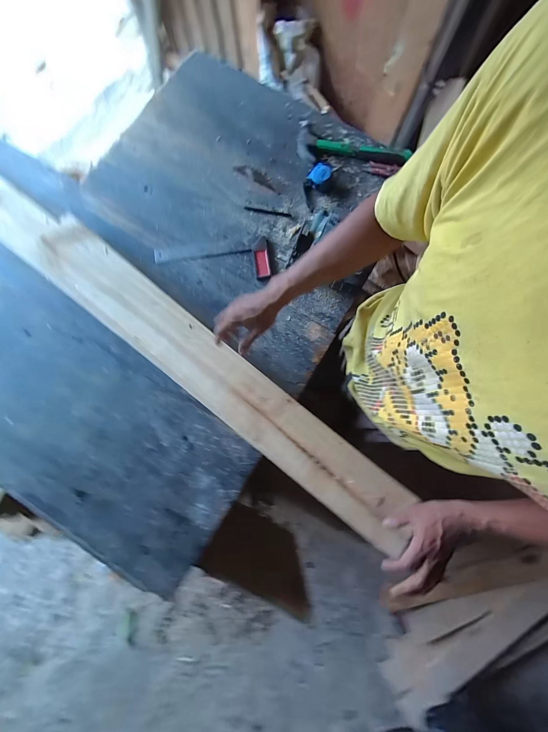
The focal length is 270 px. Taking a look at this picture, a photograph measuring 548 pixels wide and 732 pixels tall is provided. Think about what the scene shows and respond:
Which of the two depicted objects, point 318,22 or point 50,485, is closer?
point 50,485

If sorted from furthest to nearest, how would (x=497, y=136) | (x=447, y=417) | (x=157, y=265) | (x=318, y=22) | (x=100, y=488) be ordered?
(x=318, y=22)
(x=157, y=265)
(x=100, y=488)
(x=447, y=417)
(x=497, y=136)

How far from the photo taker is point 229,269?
0.731m

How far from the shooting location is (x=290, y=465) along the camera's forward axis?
588mm

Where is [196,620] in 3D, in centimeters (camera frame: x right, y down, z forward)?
(-35.9, 117.9, 124.5)

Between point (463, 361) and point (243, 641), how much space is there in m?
1.656

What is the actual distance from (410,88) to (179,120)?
44.22 inches

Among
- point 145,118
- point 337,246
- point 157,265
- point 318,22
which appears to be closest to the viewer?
point 337,246

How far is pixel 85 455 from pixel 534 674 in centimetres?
203.0

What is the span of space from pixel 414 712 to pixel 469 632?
40.4 centimetres

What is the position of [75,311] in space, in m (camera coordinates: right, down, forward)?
(-0.515, -0.141, 0.696)

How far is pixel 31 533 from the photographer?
2.658 ft

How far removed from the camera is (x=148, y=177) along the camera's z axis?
2.556 feet

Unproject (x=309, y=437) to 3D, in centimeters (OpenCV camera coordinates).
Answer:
(8.0, 16.0, 60.1)

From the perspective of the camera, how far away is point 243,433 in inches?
23.82

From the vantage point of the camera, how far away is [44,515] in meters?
0.624

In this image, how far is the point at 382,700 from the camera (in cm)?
118.2

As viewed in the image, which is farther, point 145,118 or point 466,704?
point 466,704

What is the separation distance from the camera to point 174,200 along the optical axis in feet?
2.472

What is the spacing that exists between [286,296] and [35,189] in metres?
0.821

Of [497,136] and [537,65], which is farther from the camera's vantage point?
[497,136]

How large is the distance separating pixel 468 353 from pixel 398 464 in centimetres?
85.2

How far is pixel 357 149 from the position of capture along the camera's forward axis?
2.568 feet
